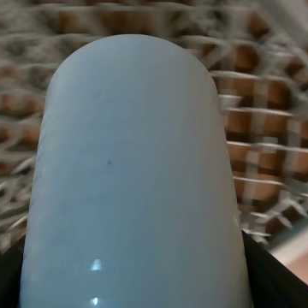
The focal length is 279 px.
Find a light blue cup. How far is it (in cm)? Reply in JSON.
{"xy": [133, 162], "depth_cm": 6.8}
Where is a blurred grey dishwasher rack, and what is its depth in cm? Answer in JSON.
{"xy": [296, 129], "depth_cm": 29.6}
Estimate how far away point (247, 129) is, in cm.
31.0
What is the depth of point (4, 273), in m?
0.062
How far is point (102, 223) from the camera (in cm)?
6.3
